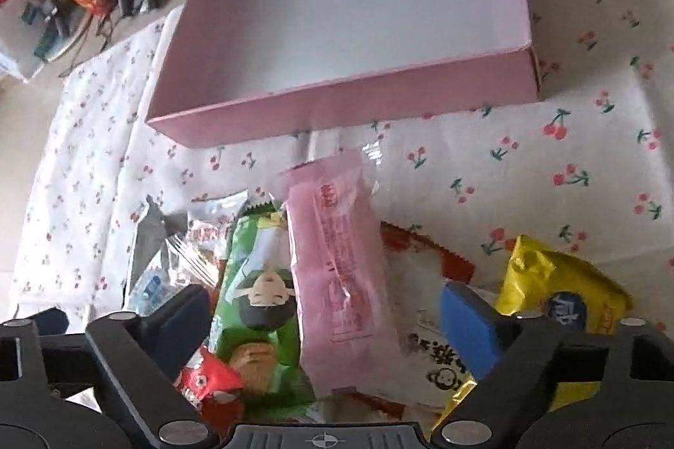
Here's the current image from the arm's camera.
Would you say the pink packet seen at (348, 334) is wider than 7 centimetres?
no

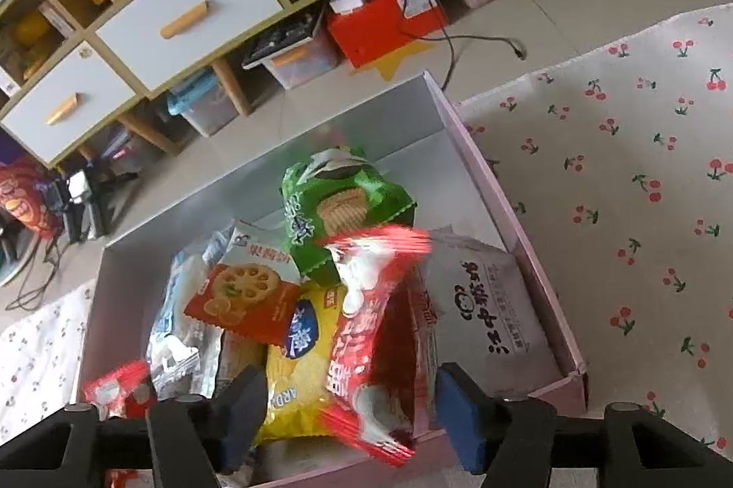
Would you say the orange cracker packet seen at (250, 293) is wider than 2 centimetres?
yes

